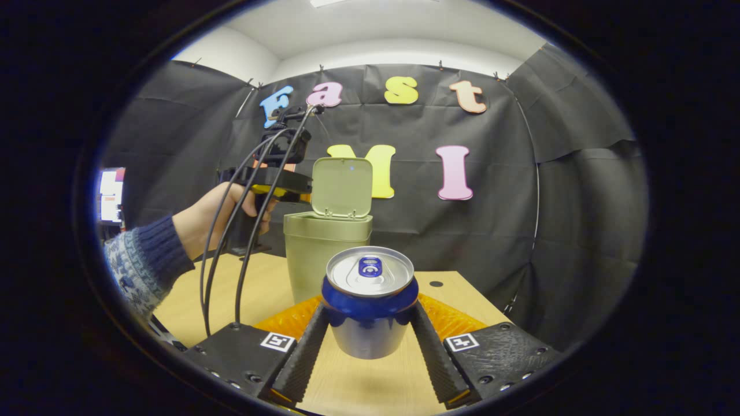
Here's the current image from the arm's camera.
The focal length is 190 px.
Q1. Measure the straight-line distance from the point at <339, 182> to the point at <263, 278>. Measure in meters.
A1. 0.510m.

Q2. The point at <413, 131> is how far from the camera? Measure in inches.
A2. 33.3in.

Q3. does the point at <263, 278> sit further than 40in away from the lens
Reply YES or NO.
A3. NO.

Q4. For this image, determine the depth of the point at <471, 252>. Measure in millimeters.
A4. 784mm.

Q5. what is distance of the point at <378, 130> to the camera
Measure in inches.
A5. 34.8in.

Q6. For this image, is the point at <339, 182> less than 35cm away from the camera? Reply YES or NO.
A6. NO.

